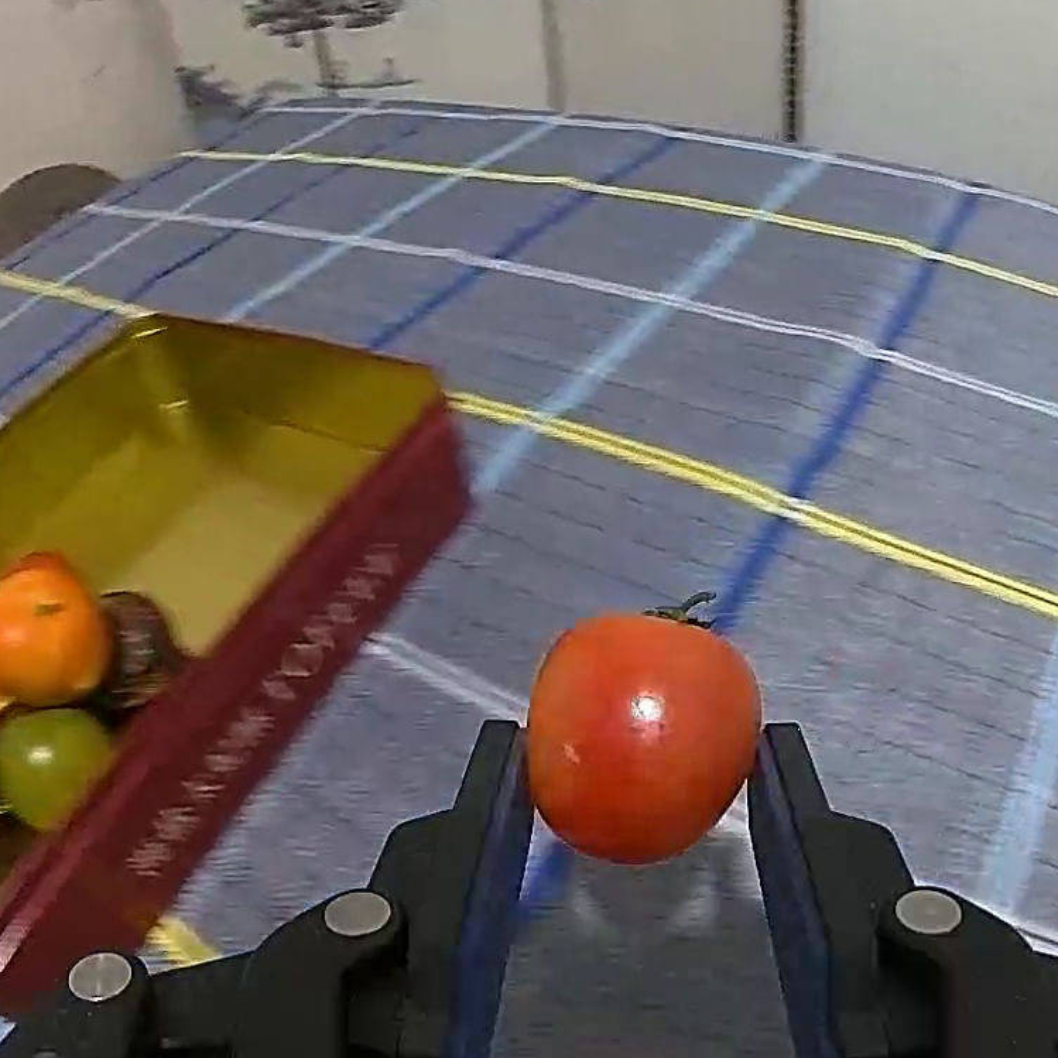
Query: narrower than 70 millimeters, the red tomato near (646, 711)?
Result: yes
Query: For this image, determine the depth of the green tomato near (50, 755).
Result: I'd say 193 millimeters.
